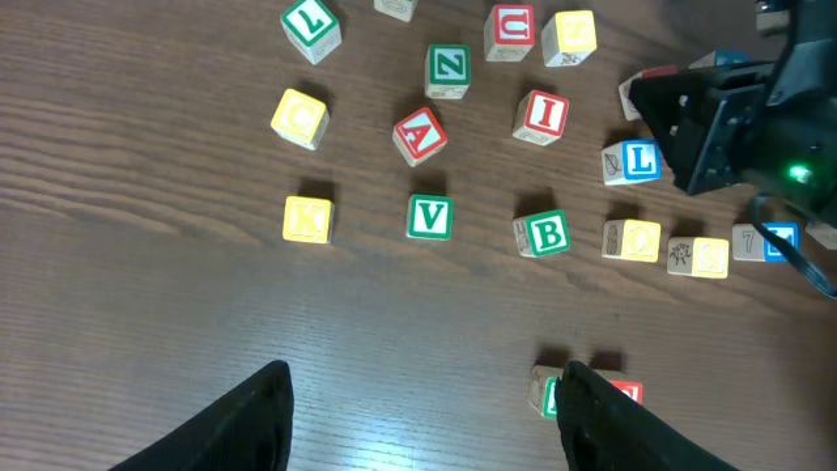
**Swiping the wooden block near [301, 117] away from the gripper: right or left, from the camera's view?**
left

**A guess about which side of the wooden block near [301, 117] the green-faced cube near [446, 64] is on turned out incorrect. Which side was guessed, right or left?**
left

